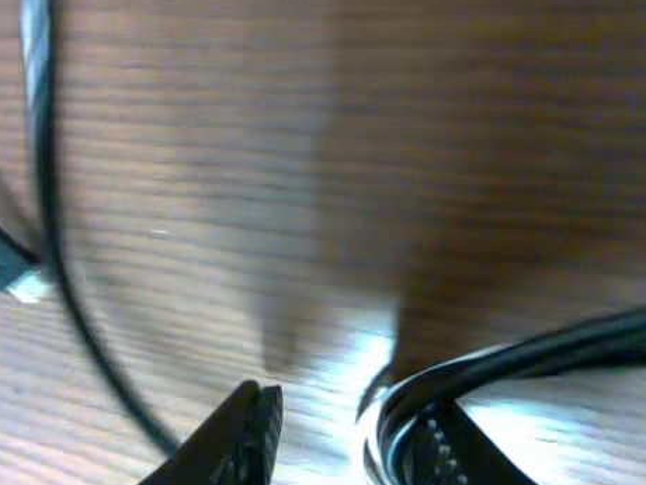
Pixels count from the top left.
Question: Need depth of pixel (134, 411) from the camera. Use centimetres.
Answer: About 12.2cm.

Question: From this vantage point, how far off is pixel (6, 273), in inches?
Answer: About 4.3in.

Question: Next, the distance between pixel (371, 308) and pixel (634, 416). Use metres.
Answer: About 0.051m.

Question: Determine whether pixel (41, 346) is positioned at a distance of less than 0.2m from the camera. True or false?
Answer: True.

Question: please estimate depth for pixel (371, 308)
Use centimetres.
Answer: About 8.8cm.

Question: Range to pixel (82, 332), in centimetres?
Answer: About 11.6cm.

